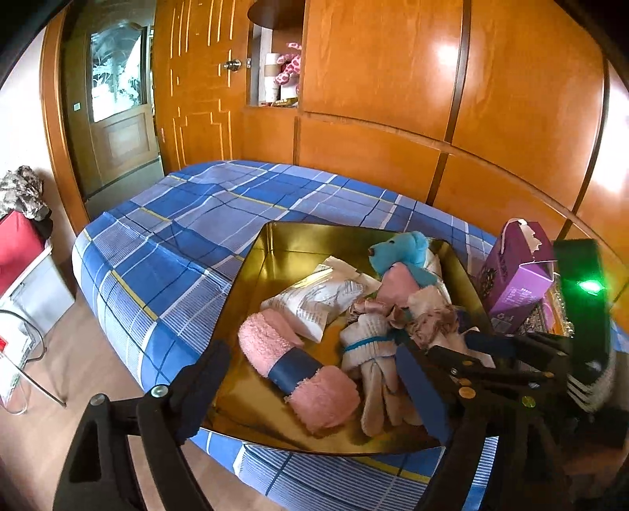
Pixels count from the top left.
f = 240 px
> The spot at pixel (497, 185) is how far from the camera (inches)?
15.9
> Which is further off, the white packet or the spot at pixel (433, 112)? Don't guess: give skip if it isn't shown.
spot at pixel (433, 112)
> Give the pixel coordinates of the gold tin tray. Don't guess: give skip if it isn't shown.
(252, 275)
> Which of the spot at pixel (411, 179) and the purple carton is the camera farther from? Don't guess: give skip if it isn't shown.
spot at pixel (411, 179)
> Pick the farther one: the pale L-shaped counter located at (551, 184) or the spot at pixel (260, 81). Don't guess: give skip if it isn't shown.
skip
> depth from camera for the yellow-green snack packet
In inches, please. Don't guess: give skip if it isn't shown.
skip
